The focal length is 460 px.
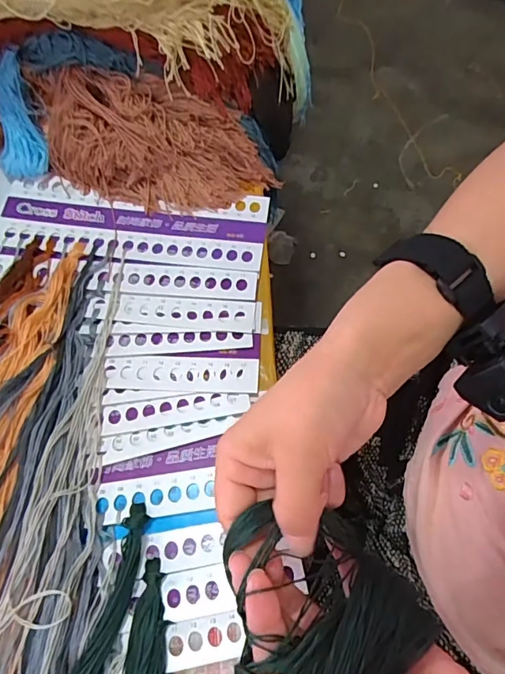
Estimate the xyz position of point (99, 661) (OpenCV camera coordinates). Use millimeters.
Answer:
(-99, 210, 279)

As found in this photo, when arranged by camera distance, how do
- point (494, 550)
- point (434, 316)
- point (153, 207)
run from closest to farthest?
1. point (434, 316)
2. point (494, 550)
3. point (153, 207)

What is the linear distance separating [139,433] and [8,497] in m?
0.098

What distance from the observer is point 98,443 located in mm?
346

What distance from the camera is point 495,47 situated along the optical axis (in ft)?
4.218

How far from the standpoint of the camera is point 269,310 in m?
0.402

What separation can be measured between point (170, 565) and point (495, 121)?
1236 millimetres

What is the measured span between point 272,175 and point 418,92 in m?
0.975

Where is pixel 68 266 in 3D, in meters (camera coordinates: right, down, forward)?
(-0.156, -0.057, 0.401)

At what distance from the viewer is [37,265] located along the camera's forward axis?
1.340ft

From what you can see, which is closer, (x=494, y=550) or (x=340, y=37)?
(x=494, y=550)

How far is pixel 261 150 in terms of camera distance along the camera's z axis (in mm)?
447

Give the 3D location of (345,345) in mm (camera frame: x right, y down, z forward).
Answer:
(44, 5, 219)

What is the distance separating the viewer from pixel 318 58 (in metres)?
1.228

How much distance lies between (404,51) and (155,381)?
128.3 cm

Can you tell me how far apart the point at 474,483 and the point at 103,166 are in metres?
0.391

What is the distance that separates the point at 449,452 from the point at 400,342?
0.464 ft

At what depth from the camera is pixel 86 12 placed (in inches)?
14.28

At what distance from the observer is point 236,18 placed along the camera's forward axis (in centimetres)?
39.7

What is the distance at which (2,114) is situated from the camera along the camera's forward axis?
0.436 meters

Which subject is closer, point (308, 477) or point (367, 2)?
point (308, 477)

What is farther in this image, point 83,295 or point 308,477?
point 83,295

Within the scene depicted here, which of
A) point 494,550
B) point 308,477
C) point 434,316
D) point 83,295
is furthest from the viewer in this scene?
point 83,295
